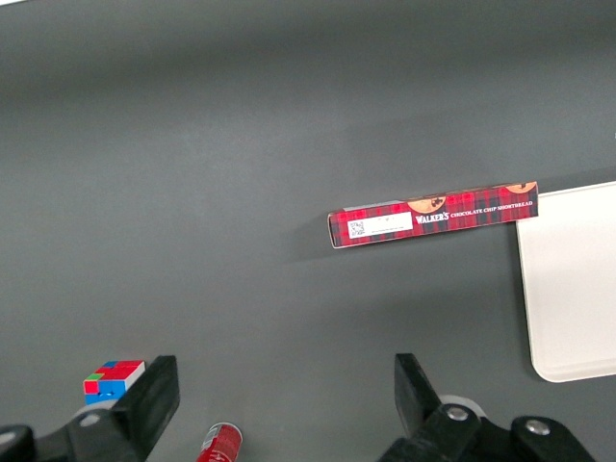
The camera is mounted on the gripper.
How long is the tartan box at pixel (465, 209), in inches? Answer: I'd guess 9.4 inches.
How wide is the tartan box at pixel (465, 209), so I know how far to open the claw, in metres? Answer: About 0.043 metres, judging by the image.
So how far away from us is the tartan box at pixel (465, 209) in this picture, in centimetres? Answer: Maybe 42.2 centimetres.
